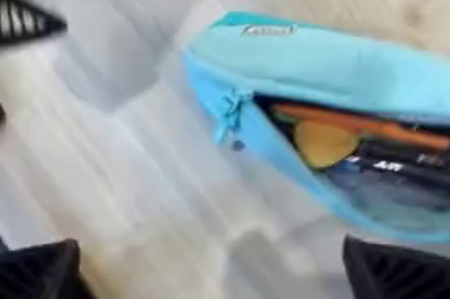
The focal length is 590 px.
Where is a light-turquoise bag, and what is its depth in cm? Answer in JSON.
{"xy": [263, 58], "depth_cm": 36.6}
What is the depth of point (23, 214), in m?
0.502
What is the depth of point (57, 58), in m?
0.484
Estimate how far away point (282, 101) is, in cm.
38.7
